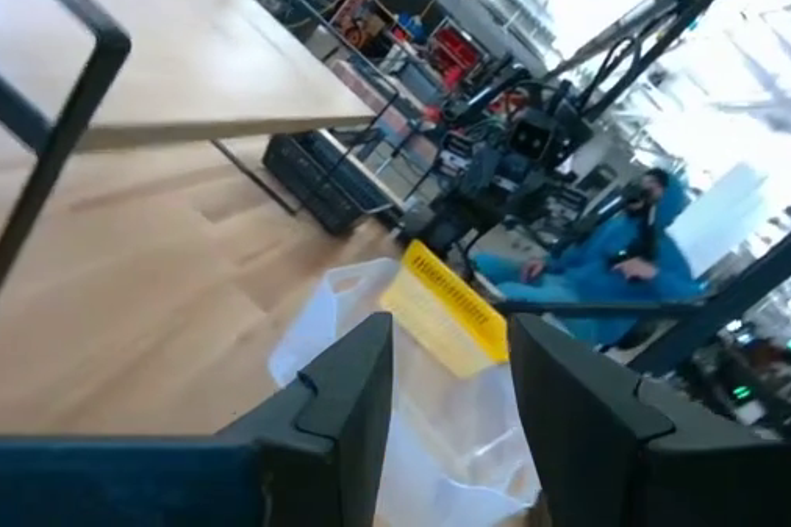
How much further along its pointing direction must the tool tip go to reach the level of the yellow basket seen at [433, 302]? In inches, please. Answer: 15.3
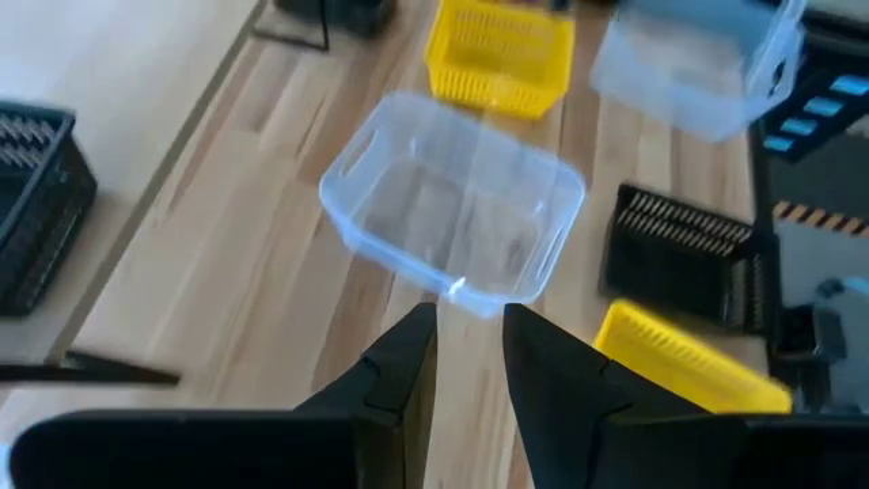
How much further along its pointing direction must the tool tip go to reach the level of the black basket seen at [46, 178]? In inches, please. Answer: 4.5
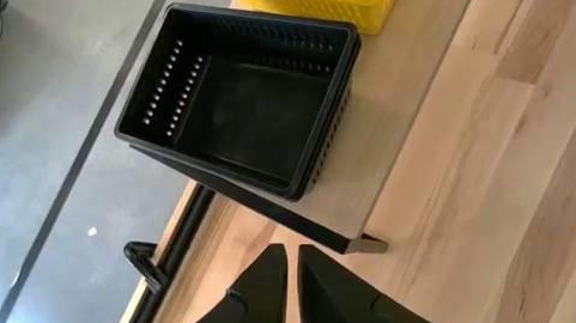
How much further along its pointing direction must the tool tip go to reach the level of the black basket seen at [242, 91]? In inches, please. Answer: 10.0
